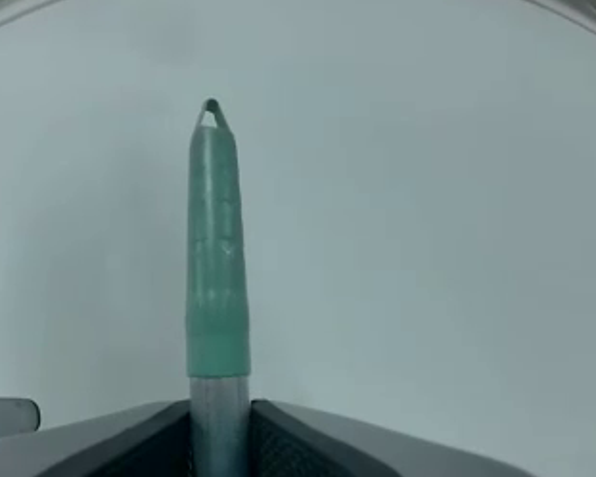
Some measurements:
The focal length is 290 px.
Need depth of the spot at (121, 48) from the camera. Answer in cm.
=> Somewhere near 41.1 cm.
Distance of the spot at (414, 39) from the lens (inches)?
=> Around 19.0 in.
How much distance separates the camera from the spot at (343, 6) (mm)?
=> Looks like 511 mm.
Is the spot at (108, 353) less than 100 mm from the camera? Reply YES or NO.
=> NO
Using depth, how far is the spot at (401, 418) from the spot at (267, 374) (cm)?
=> Roughly 13.4 cm.
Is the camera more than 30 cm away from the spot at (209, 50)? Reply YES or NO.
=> YES
